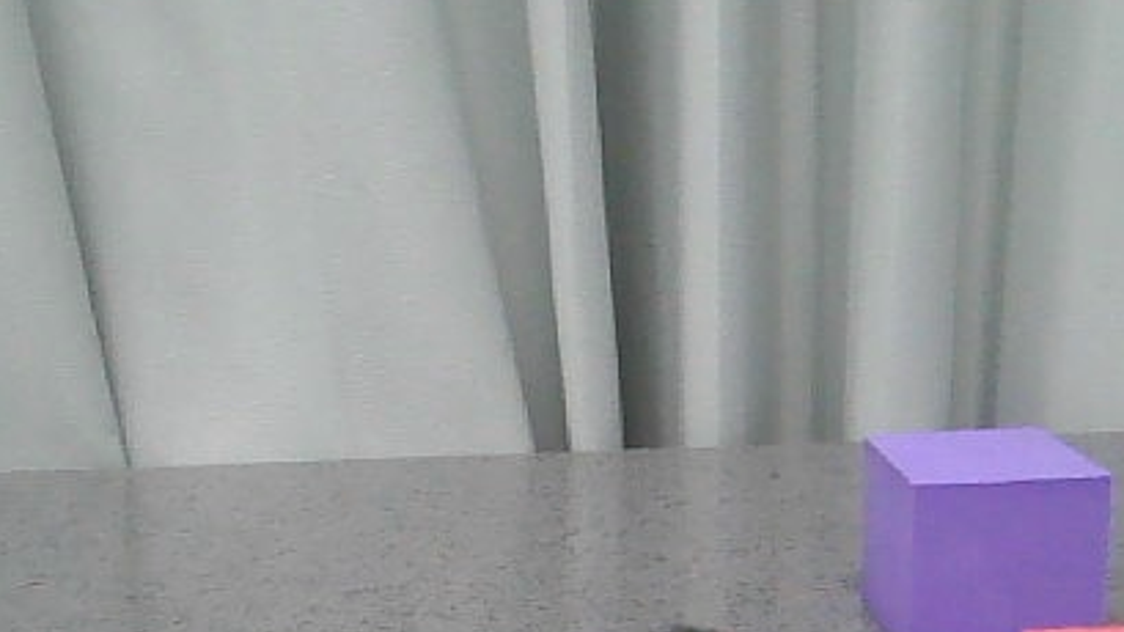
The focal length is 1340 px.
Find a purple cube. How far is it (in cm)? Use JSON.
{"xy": [987, 523], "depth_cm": 40.4}
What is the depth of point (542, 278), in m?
0.67
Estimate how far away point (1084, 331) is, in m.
0.69
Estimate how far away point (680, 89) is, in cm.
64.7
